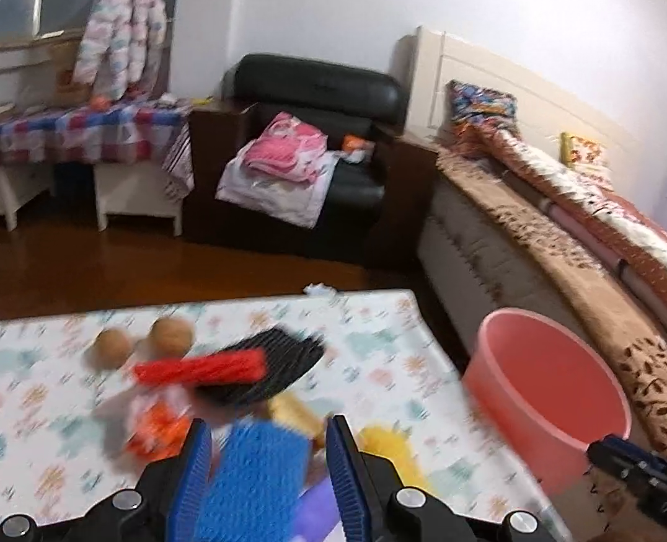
1. how far away is point 32,423 from the camera in this shot
Give it in cm.
~21cm
2. From the blue foam @ 256,489, how far is point 32,423 in cm?
~19cm
3. Which one is less deep in the scene, the blue foam @ 256,489 or point 403,26?
The blue foam @ 256,489
4. Quick one: depth of point 530,136 in cm?
~189cm
5. between point 111,274 and point 498,105 which is further from camera
Point 498,105
